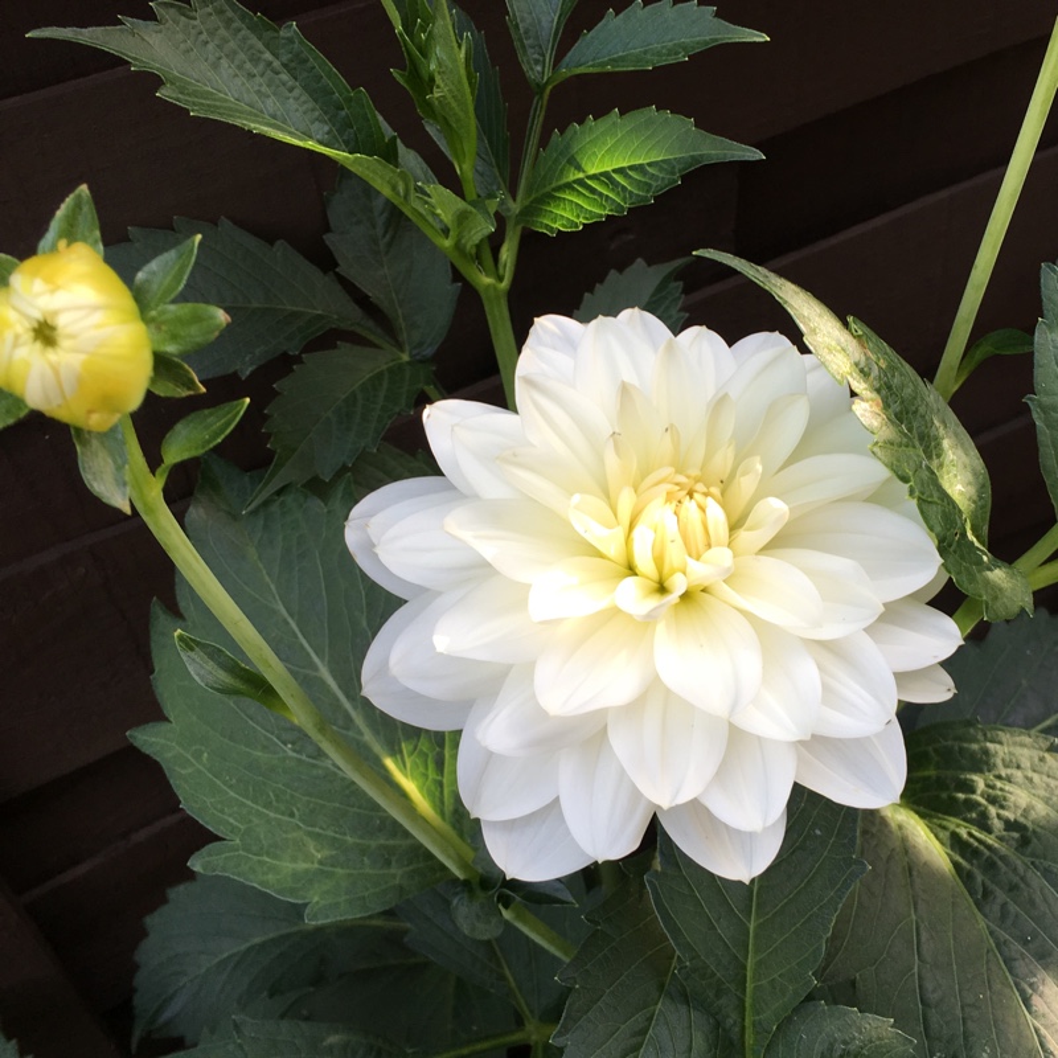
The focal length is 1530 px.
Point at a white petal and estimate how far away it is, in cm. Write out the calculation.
Pixel: (722, 841)
Edge pixels: (657, 817), (774, 857)
Size in the image = √((774 - 657)² + (857 - 817)²) = 124 px
Actual size ≈ 2.2 cm
Distance = focal length × actual size / size in the image = 1530 × 2.2 / 124 = 27.1 cm
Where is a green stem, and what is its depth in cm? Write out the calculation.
Pixel: (277, 669)
Edge pixels: (122, 419), (471, 880)
Size in the image = √((471 - 122)² + (880 - 419)²) = 578 px
Actual size ≈ 10.3 cm
Distance = focal length × actual size / size in the image = 1530 × 10.3 / 578 = 27.3 cm
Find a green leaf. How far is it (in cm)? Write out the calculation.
Pixel: (265, 750)
Edge pixels: (237, 472), (340, 917)
Size in the image = √((340 - 237)² + (917 - 472)²) = 457 px
Actual size ≈ 10.8 cm
Distance = focal length × actual size / size in the image = 1530 × 10.8 / 457 = 36.2 cm
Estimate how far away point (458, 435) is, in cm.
28.2
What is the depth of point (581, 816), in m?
0.28
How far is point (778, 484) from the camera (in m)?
0.29
